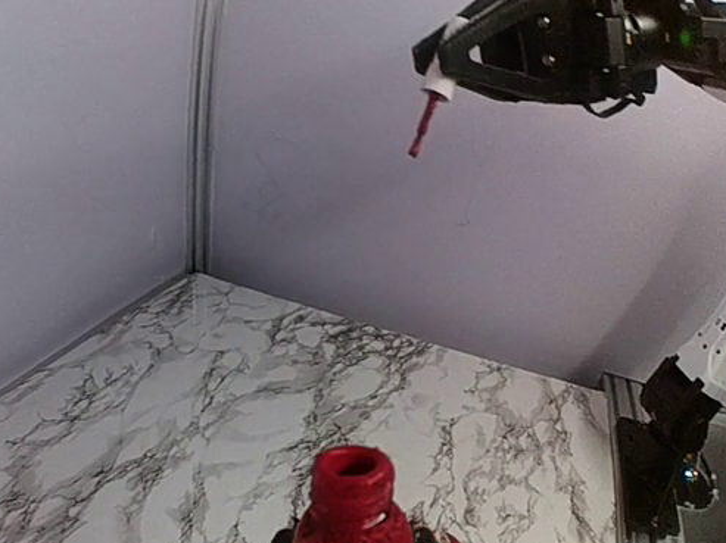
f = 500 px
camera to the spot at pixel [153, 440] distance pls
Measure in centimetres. 47.6 centimeters
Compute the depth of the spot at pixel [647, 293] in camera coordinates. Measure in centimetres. 65.3 centimeters
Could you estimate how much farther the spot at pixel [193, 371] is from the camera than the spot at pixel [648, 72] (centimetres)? 30.6 centimeters
